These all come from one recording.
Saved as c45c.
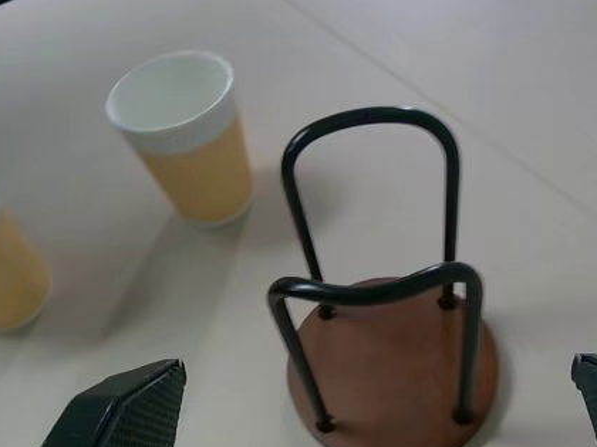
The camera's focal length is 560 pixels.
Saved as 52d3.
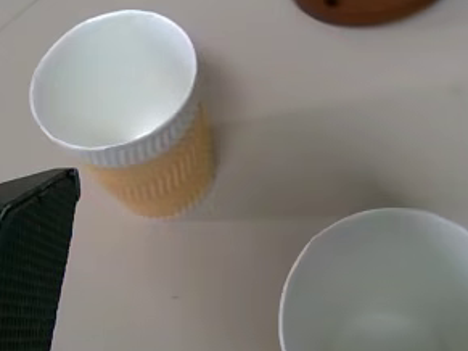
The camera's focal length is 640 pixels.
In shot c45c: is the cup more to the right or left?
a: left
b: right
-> a
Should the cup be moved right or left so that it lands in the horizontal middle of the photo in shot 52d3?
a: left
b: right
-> b
